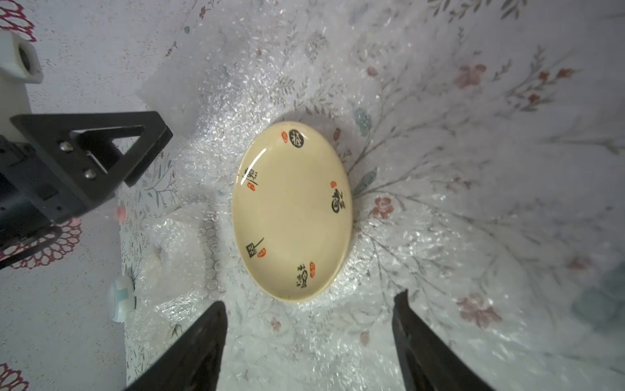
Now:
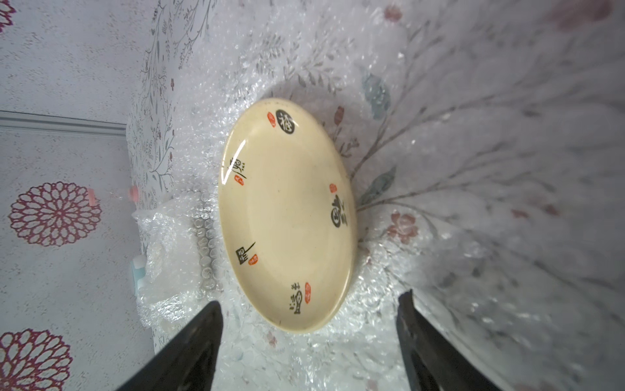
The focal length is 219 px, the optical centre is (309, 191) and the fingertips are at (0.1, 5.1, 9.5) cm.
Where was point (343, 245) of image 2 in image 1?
[342, 225]
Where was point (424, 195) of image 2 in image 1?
[395, 183]
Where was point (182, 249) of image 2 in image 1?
[189, 252]
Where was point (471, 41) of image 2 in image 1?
[417, 91]
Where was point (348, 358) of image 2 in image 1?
[345, 318]
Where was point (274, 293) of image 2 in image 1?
[282, 276]
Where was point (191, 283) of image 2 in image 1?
[194, 285]
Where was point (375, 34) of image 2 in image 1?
[362, 83]
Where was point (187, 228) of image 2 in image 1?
[196, 230]
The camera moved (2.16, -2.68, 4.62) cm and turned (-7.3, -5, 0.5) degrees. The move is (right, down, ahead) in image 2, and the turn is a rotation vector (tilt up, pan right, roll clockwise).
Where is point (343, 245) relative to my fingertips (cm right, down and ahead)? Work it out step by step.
In image 1: (342, 225)
Lens distortion: small
Corrected for the turn = (342, 225) rotated by (7.3, 5, -0.5) degrees = (362, 197)
Shift in y = 197 − 245 = -48 px
Pixels from centre = 197 − 191 = 6 px
Depth = (focal length × move down − pixels from centre × move ahead) ÷ shift = (219 × (-2.68) − 6 × 4.62) ÷ (-48) = (-586.92 − 27.72) ÷ (-48) = -614.64 ÷ (-48) = 12.8 cm
Right of the camera ≈ 2.0 cm
Down from the camera ≈ 2.9 cm
Offset = (right, down, depth) − fingertips = (2.0, 2.9, 12.8) − (0.1, 5.1, 9.5) = (1.9, -2.2, 3.3) cm
Between the fingers? no
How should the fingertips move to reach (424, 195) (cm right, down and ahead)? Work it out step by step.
In image 1: (395, 183)
Lens distortion: small
Corrected for the turn = (395, 183) rotated by (7.3, 5, -0.5) degrees = (419, 153)
Shift in y = 153 − 195 = -42 px
Pixels from centre = 153 − 191 = -38 px
Depth = (focal length × move down − pixels from centre × move ahead) ÷ shift = (219 × (-2.68) − (-38) × 4.62) ÷ (-42) = (-586.92 − (-175.56)) ÷ (-42) = -411.36 ÷ (-42) = 9.8 cm
Right of the camera = (x − centre x) × depth ÷ focal length = (424 − 309) × 9.8 ÷ 219 = 5.1 cm
Down from the camera = (y − centre y) × depth ÷ focal length = (195 − 191) × 9.8 ÷ 219 = 0.2 cm
Offset = (right, down, depth) − fingertips = (5.1, 0.2, 9.8) − (0.1, 5.1, 9.5) = (5.0, -4.9, 0.3) cm
Between the fingers? no
